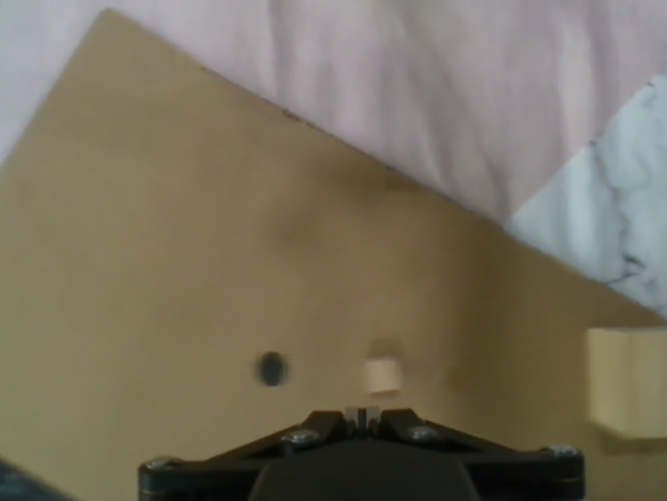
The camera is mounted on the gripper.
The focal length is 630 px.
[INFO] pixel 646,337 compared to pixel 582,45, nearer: pixel 646,337
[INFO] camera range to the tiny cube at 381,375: 15.8 inches
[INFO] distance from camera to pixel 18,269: 17.1 inches
